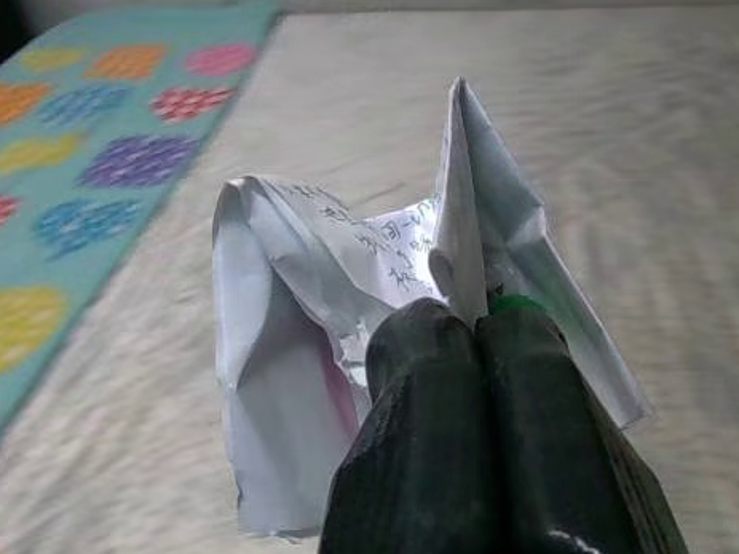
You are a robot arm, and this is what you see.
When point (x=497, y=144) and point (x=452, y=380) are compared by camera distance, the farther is point (x=497, y=144).
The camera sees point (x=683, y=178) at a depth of 77.5 cm.
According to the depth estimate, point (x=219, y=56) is 117.9 cm from the camera.
